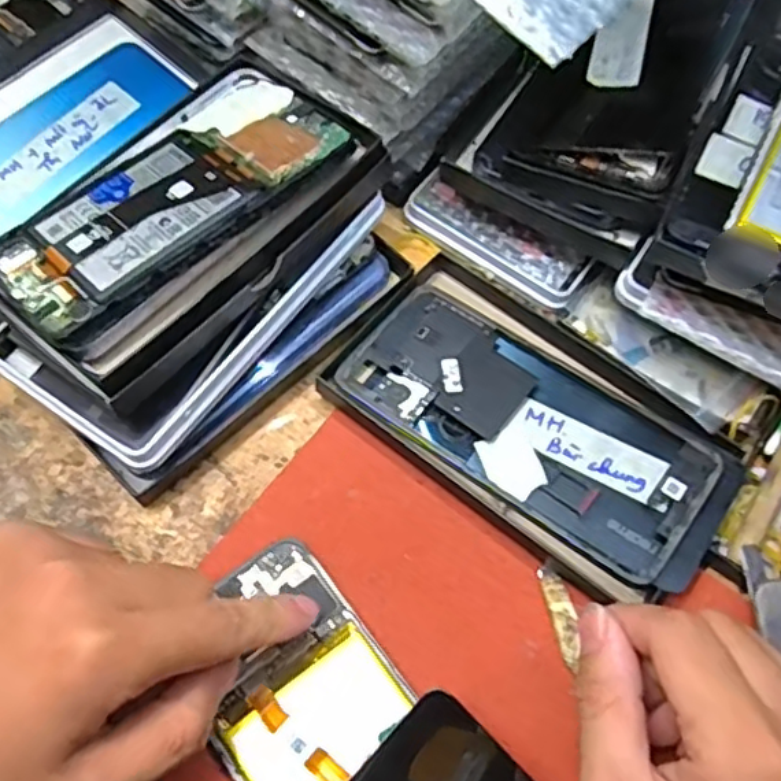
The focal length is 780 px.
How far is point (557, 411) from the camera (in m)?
0.342
